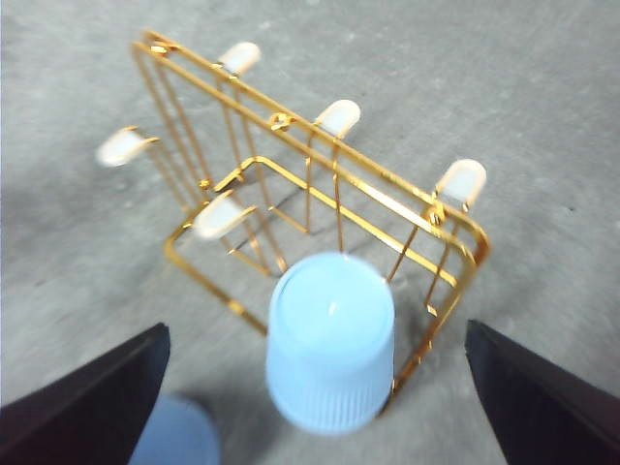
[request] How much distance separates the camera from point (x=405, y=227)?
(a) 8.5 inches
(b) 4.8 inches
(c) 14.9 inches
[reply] c
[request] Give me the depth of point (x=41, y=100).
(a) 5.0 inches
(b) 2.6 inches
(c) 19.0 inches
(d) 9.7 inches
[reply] c
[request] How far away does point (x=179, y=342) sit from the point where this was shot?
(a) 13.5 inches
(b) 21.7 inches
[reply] a
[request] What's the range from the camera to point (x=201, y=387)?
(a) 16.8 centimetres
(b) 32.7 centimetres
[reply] b
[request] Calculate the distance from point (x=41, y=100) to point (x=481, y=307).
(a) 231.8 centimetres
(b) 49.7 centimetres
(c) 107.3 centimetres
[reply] b
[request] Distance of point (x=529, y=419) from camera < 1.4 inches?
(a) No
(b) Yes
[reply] a
